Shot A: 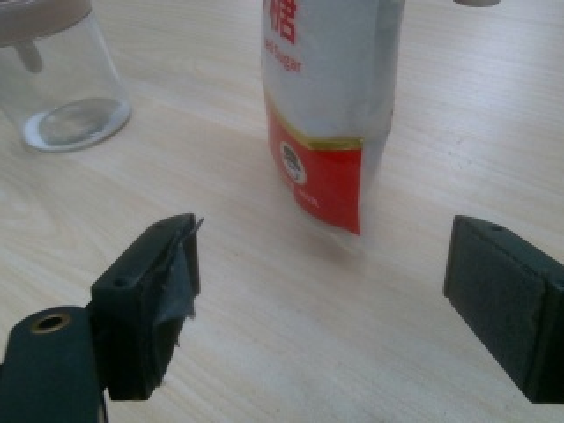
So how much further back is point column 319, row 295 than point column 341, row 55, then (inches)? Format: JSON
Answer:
{"value_in": 1.9}
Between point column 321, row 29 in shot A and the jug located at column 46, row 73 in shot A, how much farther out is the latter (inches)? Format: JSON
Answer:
{"value_in": 4.2}
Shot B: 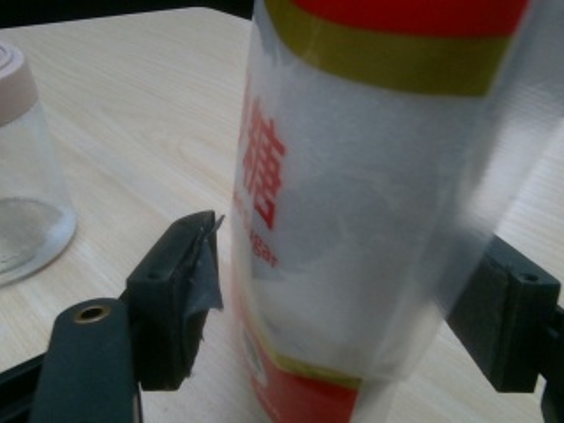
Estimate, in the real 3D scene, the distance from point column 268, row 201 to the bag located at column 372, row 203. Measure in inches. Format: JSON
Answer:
{"value_in": 0.9}
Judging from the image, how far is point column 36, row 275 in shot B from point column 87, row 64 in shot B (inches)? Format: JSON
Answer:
{"value_in": 12.1}
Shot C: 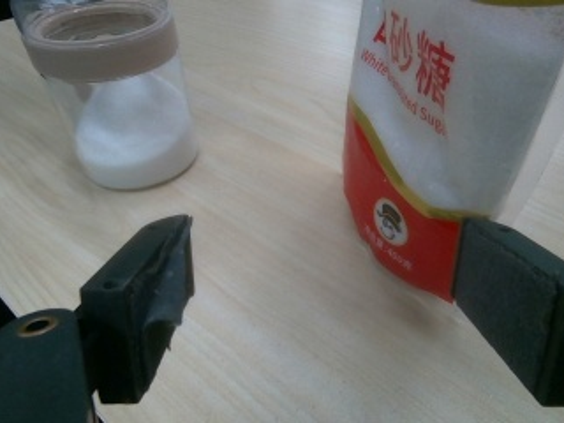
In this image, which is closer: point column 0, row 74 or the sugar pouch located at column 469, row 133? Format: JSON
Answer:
{"value": "sugar pouch located at column 469, row 133"}
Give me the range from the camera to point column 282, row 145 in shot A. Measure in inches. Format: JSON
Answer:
{"value_in": 7.2}
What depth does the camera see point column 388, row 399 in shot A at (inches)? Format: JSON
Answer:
{"value_in": 5.6}
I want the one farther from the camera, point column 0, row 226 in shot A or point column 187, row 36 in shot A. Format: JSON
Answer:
{"value": "point column 187, row 36 in shot A"}
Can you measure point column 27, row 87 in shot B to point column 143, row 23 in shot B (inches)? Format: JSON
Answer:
{"value_in": 17.8}
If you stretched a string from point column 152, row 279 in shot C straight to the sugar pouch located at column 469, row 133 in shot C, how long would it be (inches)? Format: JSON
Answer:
{"value_in": 4.2}
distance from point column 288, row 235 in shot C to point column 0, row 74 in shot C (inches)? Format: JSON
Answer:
{"value_in": 14.2}
